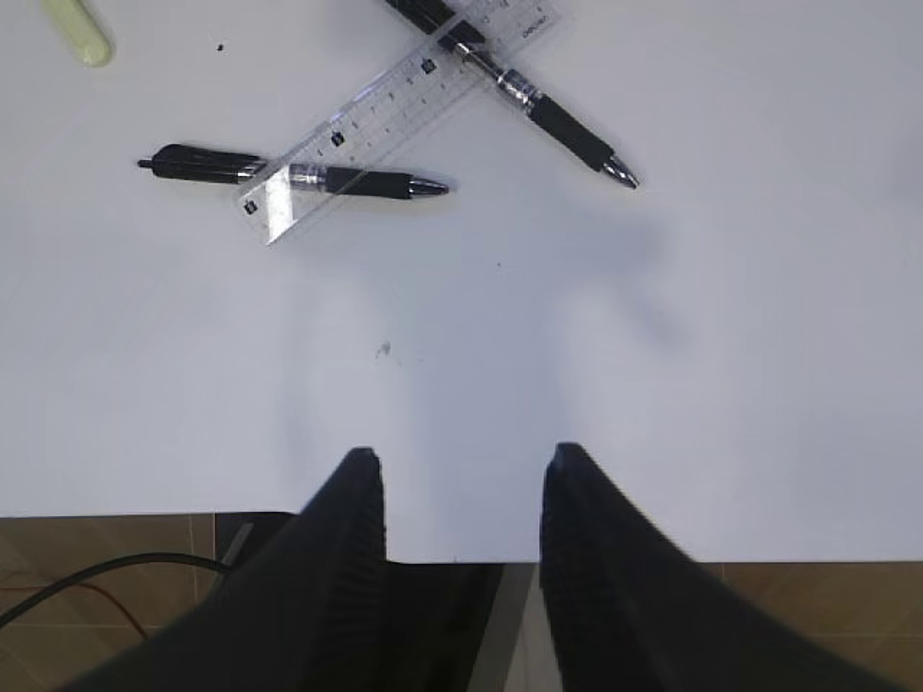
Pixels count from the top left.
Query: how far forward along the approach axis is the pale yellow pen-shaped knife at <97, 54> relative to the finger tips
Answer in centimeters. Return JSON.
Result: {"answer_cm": 26}
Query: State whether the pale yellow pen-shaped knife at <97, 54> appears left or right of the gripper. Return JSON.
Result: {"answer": "left"}
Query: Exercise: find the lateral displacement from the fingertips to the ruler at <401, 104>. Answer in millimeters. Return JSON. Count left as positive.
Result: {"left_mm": 20}
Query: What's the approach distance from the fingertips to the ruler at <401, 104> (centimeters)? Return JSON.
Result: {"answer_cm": 22}
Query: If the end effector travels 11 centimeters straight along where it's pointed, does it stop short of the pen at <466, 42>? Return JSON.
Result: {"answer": true}
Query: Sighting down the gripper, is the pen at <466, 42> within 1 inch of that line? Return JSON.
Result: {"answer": false}
